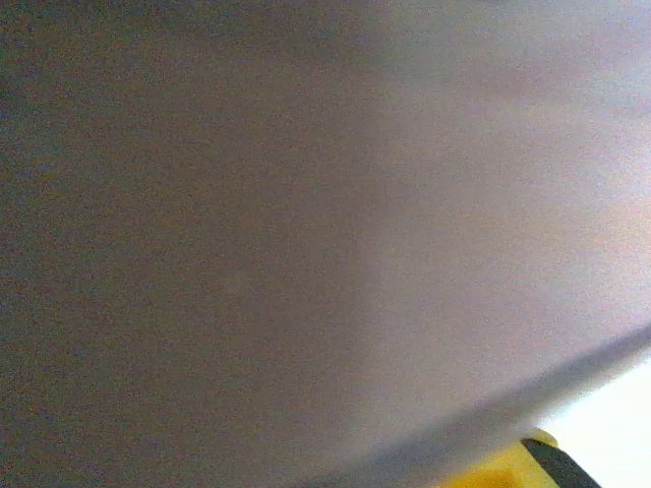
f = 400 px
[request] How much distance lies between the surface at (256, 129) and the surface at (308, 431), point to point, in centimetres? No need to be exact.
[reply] About 8 cm
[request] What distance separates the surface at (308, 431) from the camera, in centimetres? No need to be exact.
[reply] About 11 cm
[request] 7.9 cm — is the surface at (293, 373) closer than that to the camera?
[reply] No
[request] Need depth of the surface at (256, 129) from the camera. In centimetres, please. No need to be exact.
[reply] About 9 cm
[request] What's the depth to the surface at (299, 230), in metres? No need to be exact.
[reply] About 0.10 m
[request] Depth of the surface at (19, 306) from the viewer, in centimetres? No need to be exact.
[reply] About 7 cm
